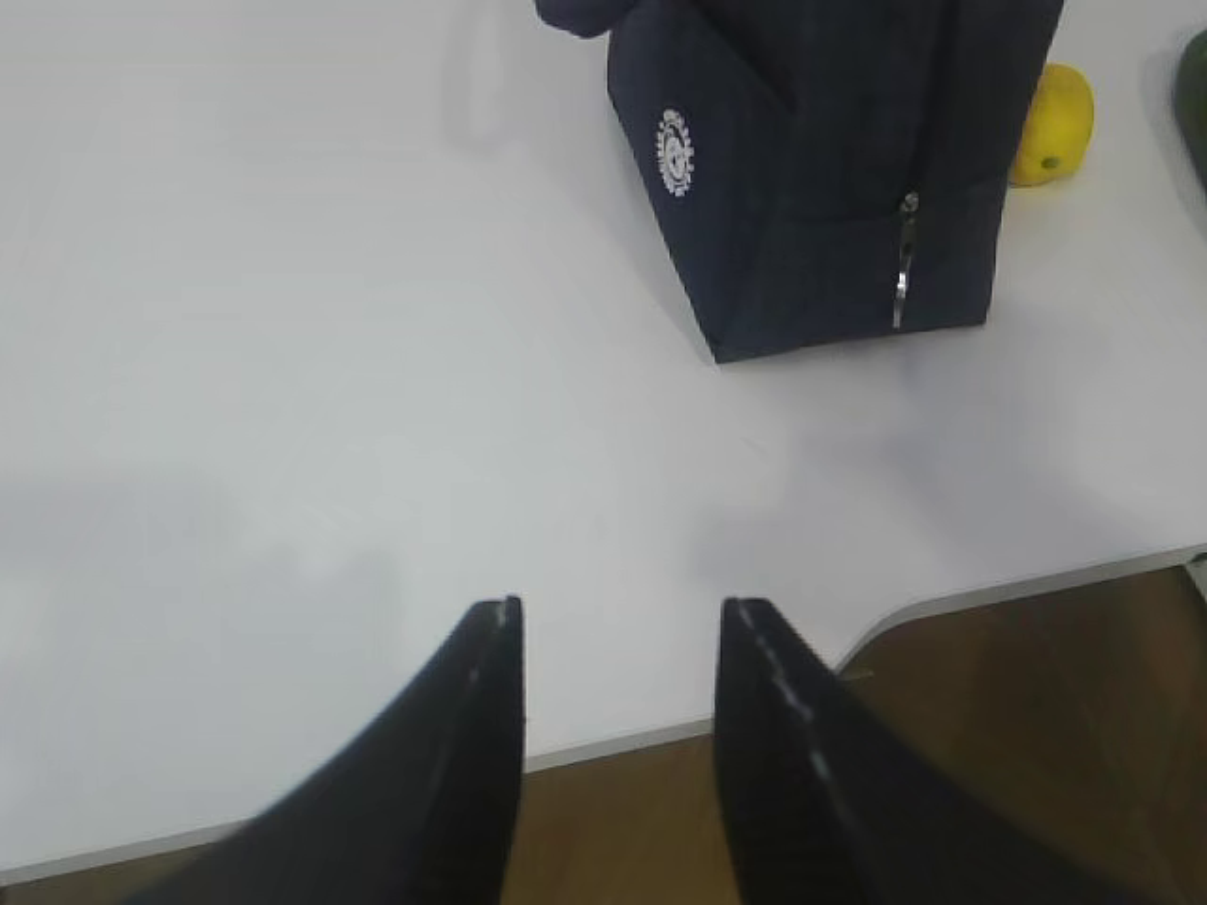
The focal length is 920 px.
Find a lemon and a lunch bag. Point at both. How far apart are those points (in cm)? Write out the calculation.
Lemon: pixel (1055, 127), depth: about 45.2 cm
Lunch bag: pixel (830, 170), depth: about 32.6 cm
Difference across the image: about 14.9 cm
Depth difference = 45.2 - 32.6 = 12.6 cm
Distance = sqrt(difference across the image^2 + depth difference^2) = sqrt(14.9^2 + 12.6^2) = 19.5 cm
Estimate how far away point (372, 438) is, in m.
0.405
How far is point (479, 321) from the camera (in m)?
0.440
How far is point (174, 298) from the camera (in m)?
0.446
